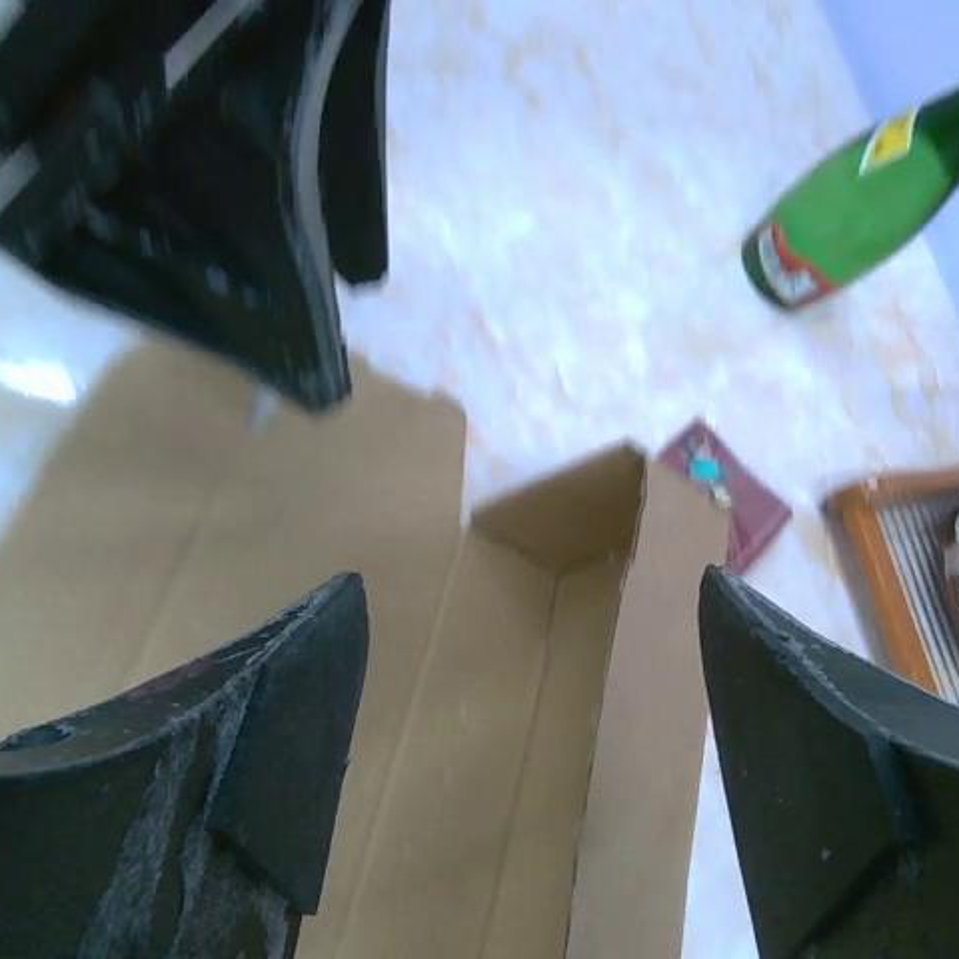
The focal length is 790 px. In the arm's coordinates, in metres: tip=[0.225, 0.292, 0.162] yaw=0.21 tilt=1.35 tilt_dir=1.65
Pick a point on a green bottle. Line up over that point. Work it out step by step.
Green bottle: at (872, 194)
Spot straight below the gripper: (309, 708)
Error right in the image ≈ 0.230 m
Error up in the image ≈ 0.270 m
Image right, in the arm's axes = (cos(yaw), sin(yaw)) = (cos(0.21), sin(0.21)) = (0.978, 0.208)
Image up, in the arm's axes = (-sin(yaw), cos(yaw)) = (-0.208, 0.978)
Move = error right · image right + error up · image up = 0.230 · (0.978, 0.208) + 0.270 · (-0.208, 0.978) = (0.169, 0.312) m
Goal = tip + move = (0.225, 0.292) + (0.169, 0.312) = (0.394, 0.604) m
Length of the move = √(0.169² + 0.312²) = 0.355 m
Lined up already (within 0.02 m)? 0.355 ≥ 0.02, so no
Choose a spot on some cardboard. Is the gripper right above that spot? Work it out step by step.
Cardboard: at (518, 808)
Spot straight below the gripper: (309, 708)
Error right in the image ≈ 0.082 m
Error up in the image ≈ -0.029 m
Image right, in the arm's axes = (cos(yaw), sin(yaw)) = (cos(0.21), sin(0.21)) = (0.978, 0.208)
Image up, in the arm's axes = (-sin(yaw), cos(yaw)) = (-0.208, 0.978)
Move = error right · image right + error up · image up = 0.082 · (0.978, 0.208) + (-0.029) · (-0.208, 0.978) = (0.086, -0.011) m
Goal = tip + move = (0.225, 0.292) + (0.086, -0.011) = (0.311, 0.281) m
Length of the move = √(0.086² + (-0.011)²) = 0.087 m
Lined up (within 0.02 m)? 0.087 ≥ 0.02, so no
